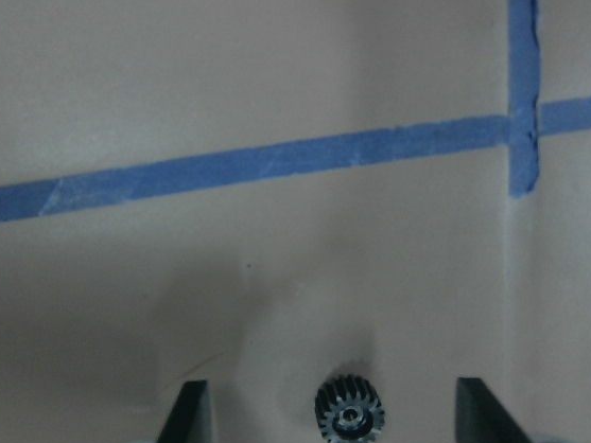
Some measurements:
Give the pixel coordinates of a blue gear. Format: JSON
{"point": null}
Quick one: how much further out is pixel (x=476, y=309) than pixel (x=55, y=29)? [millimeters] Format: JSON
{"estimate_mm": 36}
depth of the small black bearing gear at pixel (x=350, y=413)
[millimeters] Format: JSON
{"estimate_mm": 163}
